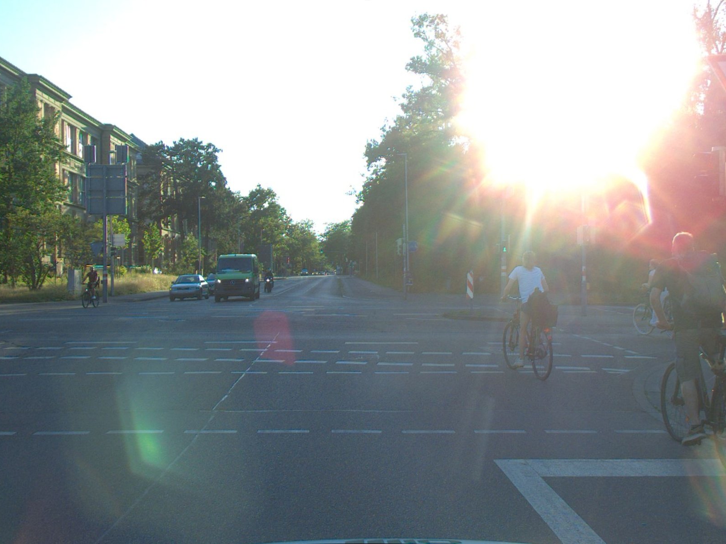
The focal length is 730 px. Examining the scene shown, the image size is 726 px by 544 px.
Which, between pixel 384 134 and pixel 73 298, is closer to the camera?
pixel 73 298

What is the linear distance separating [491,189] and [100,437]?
36817 mm

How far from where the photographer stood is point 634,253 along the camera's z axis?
40.2 metres

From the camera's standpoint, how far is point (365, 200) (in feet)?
165

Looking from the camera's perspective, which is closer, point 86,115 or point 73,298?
point 73,298

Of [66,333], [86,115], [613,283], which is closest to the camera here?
[66,333]

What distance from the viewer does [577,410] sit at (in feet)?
26.8

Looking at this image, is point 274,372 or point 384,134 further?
point 384,134

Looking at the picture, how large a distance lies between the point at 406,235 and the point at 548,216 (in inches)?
428

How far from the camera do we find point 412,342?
15232 mm

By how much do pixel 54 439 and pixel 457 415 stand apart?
13.1ft

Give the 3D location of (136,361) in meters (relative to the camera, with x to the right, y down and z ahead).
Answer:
(-3.85, 1.46, 12.47)

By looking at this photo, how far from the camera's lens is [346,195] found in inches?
2049

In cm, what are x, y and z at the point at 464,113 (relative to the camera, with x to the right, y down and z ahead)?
(660, -978, 4736)

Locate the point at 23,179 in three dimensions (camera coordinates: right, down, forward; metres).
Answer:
(-19.33, -5.04, 41.71)

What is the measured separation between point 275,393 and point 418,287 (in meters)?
38.2

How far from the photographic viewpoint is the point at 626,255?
140 feet

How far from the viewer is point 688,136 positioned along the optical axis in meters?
46.8

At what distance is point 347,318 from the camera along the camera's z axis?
72.4 ft

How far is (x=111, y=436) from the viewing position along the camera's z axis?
6782 millimetres

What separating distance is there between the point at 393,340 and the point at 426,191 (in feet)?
117

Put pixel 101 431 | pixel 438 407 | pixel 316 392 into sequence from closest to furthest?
pixel 101 431, pixel 438 407, pixel 316 392

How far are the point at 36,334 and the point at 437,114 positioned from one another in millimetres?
33215
